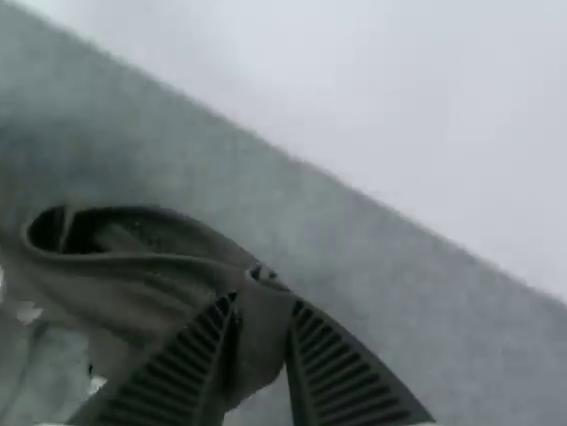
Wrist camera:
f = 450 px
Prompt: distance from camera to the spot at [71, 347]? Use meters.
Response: approximately 0.342 m

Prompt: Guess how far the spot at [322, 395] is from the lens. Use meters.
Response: approximately 0.090 m

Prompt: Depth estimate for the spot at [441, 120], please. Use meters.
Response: approximately 0.443 m

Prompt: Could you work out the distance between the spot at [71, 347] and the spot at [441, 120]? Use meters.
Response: approximately 0.384 m

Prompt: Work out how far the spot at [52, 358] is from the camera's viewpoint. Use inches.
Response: approximately 13.2 in

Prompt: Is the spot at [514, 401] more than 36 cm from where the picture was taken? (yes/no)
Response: yes

